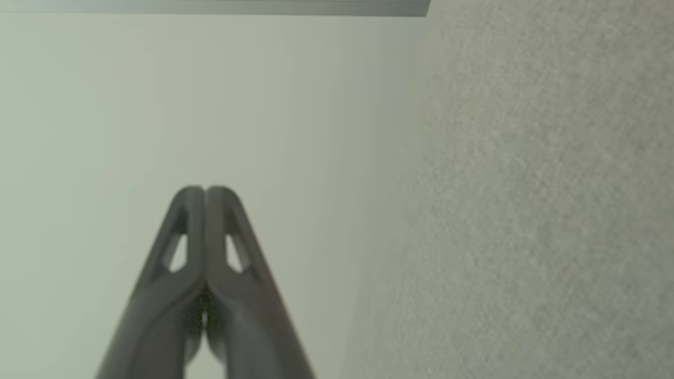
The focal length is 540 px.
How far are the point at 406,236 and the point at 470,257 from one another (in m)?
0.102

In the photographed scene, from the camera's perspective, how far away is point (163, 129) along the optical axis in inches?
28.88

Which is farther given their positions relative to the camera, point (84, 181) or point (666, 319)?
point (84, 181)

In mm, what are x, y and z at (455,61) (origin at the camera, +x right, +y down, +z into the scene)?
(67, -76, 334)

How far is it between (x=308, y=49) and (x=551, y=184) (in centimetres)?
51.1

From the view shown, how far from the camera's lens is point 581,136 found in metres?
0.221

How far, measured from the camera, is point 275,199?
33.33 inches

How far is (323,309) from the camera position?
101.8 cm

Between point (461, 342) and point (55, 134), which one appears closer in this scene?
point (461, 342)

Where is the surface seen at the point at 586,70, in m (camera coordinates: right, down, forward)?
(0.090, -0.044, 0.219)

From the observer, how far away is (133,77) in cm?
67.7

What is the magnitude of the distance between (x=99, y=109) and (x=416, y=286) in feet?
1.729

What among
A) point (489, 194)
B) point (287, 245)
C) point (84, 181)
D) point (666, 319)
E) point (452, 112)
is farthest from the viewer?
point (287, 245)

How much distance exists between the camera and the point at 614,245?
0.205m

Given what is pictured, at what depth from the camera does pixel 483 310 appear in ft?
0.947

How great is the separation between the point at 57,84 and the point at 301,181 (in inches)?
15.20

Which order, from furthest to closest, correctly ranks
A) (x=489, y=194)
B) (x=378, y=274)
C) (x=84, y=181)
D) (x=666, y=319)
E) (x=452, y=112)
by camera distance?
(x=84, y=181) > (x=378, y=274) > (x=452, y=112) > (x=489, y=194) > (x=666, y=319)

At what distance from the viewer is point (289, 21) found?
67.2cm

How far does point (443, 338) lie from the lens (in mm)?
332

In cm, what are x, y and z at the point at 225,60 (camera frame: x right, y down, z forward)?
(-14.6, -17.1, 68.6)

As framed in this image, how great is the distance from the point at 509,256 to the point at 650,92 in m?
0.100

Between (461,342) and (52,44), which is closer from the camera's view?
(461,342)

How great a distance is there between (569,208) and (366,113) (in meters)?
0.560
